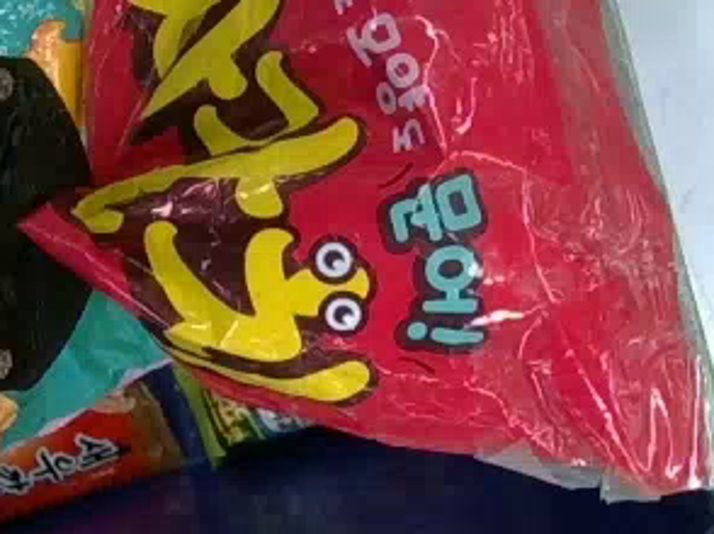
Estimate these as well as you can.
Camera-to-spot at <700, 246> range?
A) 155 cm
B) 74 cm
B) 74 cm
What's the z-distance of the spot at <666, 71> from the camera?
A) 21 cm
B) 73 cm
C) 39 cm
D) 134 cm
B) 73 cm
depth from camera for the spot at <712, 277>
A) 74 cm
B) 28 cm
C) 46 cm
A) 74 cm
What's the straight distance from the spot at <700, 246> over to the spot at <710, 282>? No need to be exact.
3 cm
